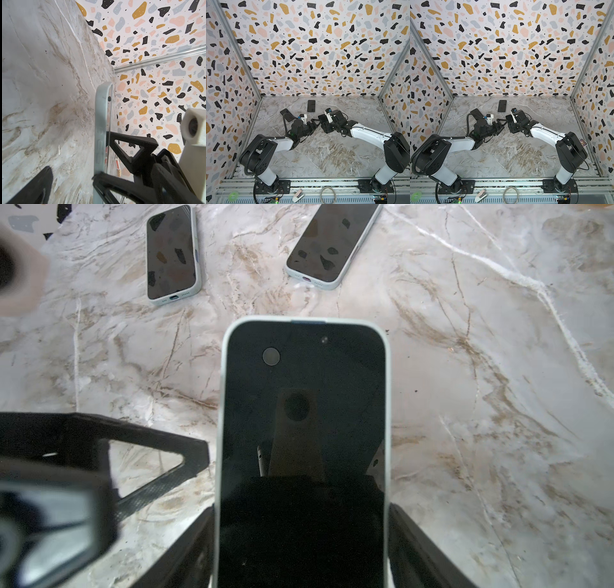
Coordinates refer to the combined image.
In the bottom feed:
The pale mint phone case near [221, 408] is positioned to the gripper's left.
In the plane normal to the approach direction, the tool must move to align with the black-screened phone near [304, 437] by zero centimetres right and three centimetres up.
Relative to where the jaws point in the wrist view, the pale mint phone case near [221, 408] is four centimetres up.
